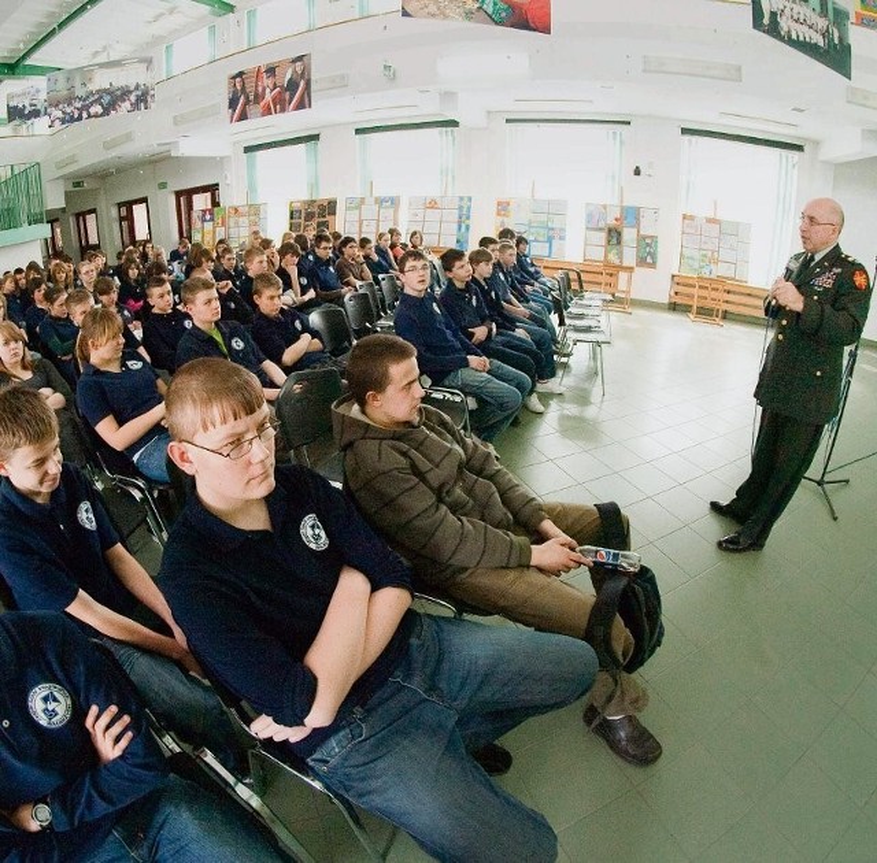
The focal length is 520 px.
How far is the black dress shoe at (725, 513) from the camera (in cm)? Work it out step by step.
Opposite edges: (709, 502), (745, 520)
Real span across the line of sight ≈ 22.4 cm
Span in the image = √((745 − 709)² + (520 − 502)²) = 40 px
Depth = focal length × real span ÷ span in the image = 520 × 22.4 ÷ 40 = 291.2 cm
